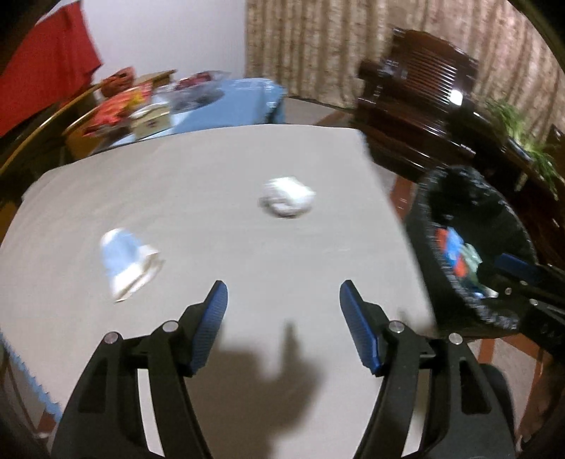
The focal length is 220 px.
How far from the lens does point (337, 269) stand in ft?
0.797

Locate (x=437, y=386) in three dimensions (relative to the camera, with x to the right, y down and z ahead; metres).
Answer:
(0.055, 0.056, 0.048)

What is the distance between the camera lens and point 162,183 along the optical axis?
0.341m

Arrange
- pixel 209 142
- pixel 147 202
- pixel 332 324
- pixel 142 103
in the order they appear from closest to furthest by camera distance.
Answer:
pixel 332 324 → pixel 147 202 → pixel 209 142 → pixel 142 103

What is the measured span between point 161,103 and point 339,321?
0.635m

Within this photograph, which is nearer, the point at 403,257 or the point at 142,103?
the point at 403,257

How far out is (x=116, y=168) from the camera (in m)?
0.384

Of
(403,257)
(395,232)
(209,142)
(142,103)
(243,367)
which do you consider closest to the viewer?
(243,367)

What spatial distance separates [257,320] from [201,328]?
0.462 feet

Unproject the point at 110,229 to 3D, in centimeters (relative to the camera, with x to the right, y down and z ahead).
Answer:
(-29.0, -0.4, 27.6)

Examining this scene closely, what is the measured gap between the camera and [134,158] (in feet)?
1.327

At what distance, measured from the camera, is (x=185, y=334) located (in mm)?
70

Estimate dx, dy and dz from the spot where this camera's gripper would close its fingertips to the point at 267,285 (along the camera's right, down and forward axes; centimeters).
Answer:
(-1.8, 2.4, 10.1)

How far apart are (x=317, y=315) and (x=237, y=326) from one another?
3.28 inches

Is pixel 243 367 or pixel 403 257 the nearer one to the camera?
pixel 243 367

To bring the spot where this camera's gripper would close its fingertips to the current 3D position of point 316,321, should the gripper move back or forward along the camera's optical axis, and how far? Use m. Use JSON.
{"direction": "forward", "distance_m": 0.076}

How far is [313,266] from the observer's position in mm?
246

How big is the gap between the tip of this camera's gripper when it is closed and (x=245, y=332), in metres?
0.103

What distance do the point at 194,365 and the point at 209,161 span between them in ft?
1.232

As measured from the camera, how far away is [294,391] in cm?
16.3

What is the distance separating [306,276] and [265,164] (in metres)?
0.217

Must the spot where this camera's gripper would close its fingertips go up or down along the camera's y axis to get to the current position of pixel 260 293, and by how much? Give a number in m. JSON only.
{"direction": "down", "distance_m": 0.031}

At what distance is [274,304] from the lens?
21.8 centimetres

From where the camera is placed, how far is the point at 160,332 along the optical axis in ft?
0.218

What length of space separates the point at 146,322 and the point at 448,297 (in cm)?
36.3

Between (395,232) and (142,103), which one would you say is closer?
(395,232)

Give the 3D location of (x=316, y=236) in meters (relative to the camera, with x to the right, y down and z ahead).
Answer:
(0.041, 0.006, 0.271)
